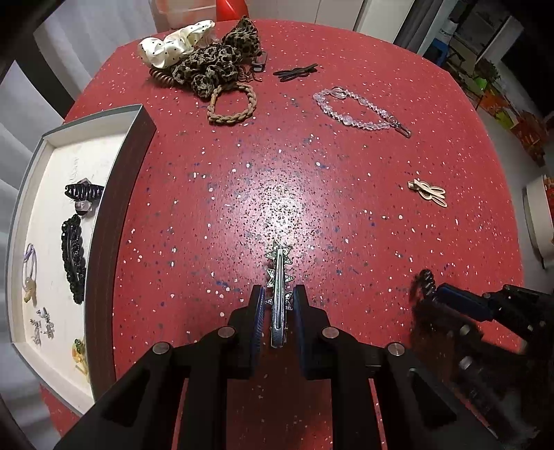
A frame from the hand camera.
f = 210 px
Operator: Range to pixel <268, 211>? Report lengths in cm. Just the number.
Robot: 15.4
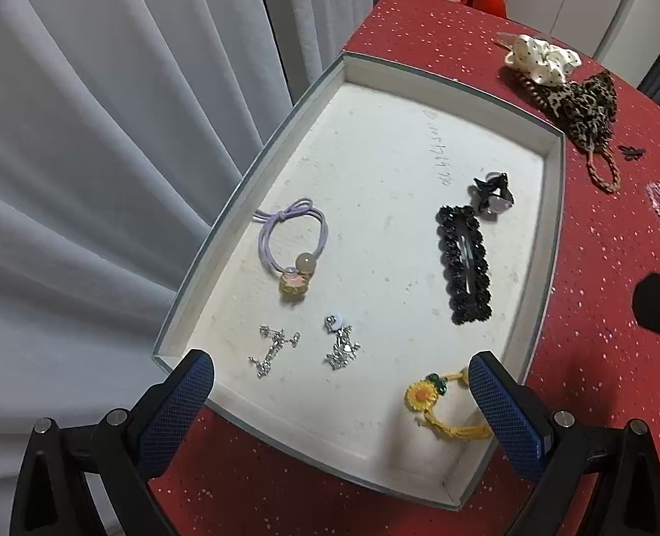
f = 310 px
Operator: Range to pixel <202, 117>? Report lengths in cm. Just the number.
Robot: 30.7
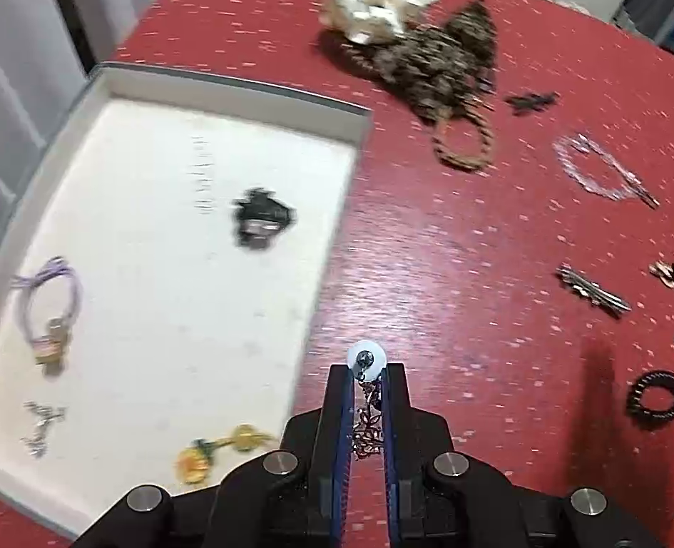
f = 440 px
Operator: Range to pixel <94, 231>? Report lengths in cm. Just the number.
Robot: 25.3
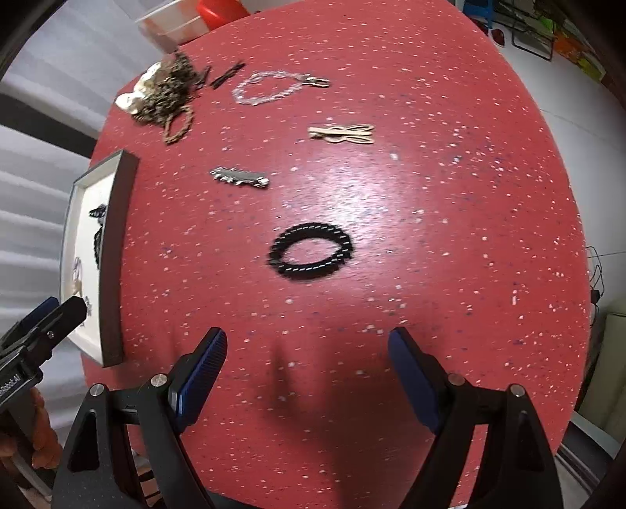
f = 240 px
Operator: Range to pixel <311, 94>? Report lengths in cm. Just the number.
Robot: 19.5
